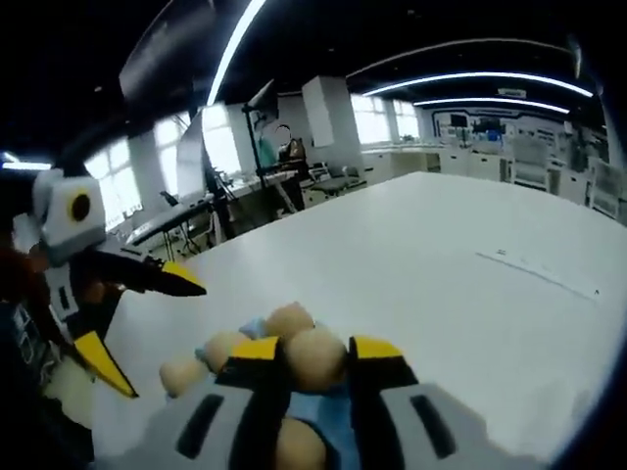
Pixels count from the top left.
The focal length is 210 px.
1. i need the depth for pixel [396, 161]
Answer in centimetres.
It's about 269.8cm away.
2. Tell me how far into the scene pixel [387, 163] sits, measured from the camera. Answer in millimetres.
It's roughly 2755mm from the lens.
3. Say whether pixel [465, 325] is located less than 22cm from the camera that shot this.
yes
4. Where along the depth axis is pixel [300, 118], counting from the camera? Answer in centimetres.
432.3cm, roughly.
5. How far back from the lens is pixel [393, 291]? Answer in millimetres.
Roughly 217mm from the viewpoint.
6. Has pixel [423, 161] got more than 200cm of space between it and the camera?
yes
